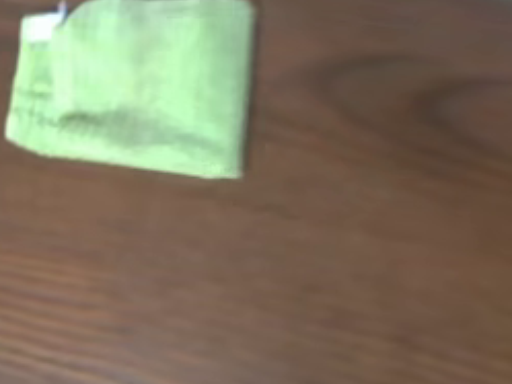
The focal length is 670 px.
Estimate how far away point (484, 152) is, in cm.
50.9
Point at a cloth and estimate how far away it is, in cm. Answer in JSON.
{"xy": [130, 77], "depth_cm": 47.2}
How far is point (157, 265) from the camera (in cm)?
48.0
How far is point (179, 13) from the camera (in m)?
0.483
